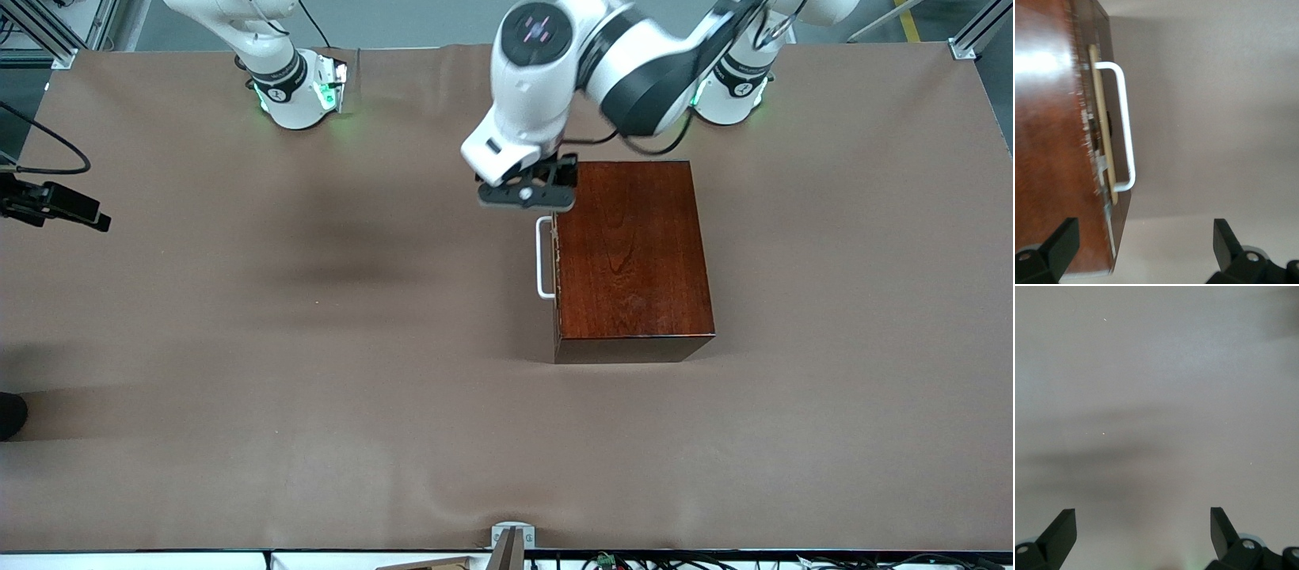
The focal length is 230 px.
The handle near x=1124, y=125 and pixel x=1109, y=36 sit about 8 in from each other.
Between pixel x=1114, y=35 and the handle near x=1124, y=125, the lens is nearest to the handle near x=1124, y=125.
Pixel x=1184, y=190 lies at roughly 19 in from the camera.
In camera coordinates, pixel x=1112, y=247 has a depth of 11 in.
